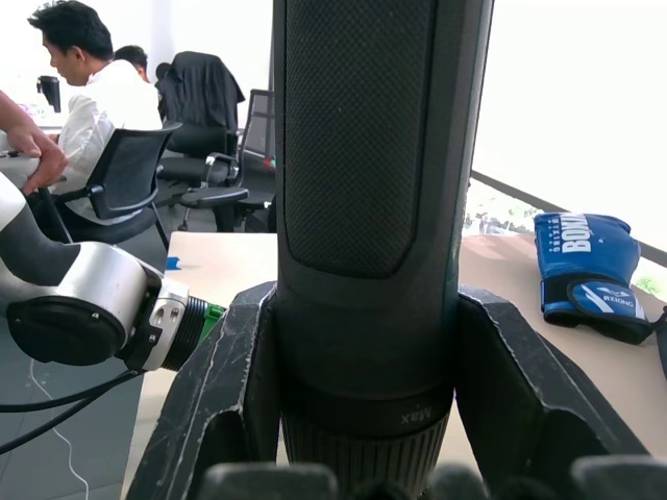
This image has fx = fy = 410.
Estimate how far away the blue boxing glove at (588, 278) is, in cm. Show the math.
Actual size ≈ 14.2 cm
Opposite edges: (541, 283), (632, 274)
Apparent size = sqrt((632 - 541)^2 + (283 - 274)^2) = 91 px
Distance = focal length * actual size / apparent size = 410 * 14.2 / 91 = 64.0 cm
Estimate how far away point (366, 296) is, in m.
0.067
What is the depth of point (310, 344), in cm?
7.4
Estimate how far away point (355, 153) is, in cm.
6.1
